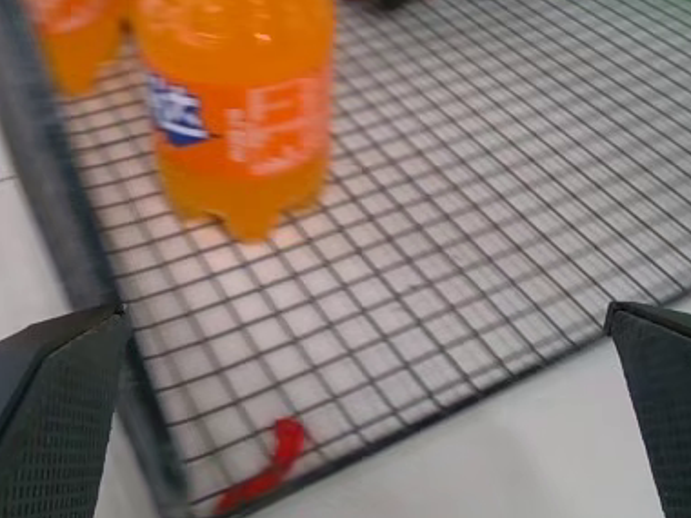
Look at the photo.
**Question:** So how far away from us is pixel column 386, row 435 in this picture? Give it in inches. Digits only.
**Answer:** 8.0

**Question:** What's the range from the camera to pixel column 428, row 40? Give it in inches. Digits only.
**Answer:** 13.9

**Question:** Straight-line distance, pixel column 435, row 393 to pixel column 428, row 40? Give it in inches. Digits only.
**Answer:** 8.0

